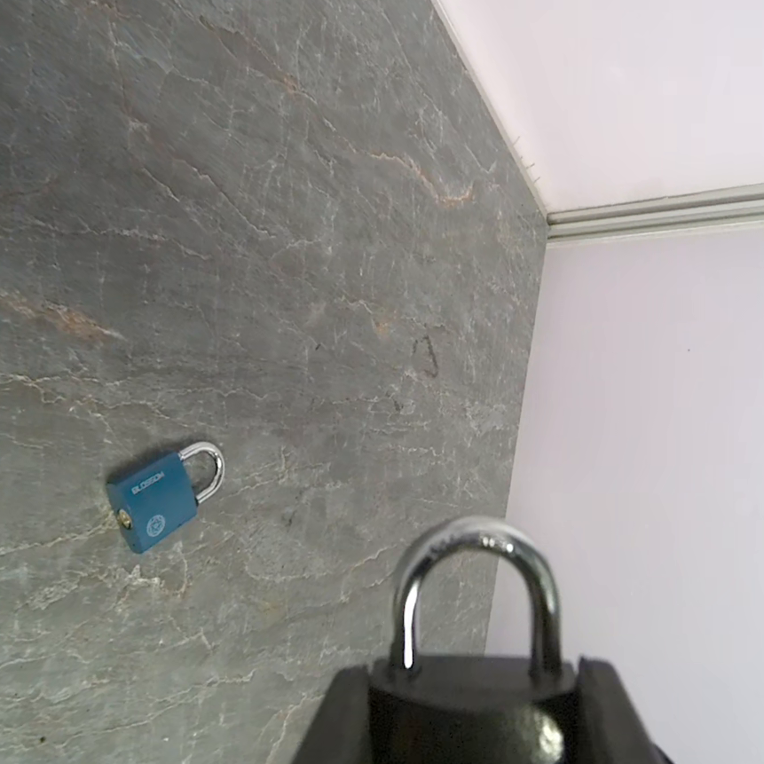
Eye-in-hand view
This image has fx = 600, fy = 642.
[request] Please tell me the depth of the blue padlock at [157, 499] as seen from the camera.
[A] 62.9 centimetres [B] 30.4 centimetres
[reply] B
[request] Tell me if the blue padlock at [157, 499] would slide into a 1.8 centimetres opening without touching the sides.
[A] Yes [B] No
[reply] B
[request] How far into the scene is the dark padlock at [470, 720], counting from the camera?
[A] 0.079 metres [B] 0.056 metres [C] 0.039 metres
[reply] A
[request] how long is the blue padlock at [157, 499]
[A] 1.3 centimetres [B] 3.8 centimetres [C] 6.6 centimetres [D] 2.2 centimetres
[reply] C
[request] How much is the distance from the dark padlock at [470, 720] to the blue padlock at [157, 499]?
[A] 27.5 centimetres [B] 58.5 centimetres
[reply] A
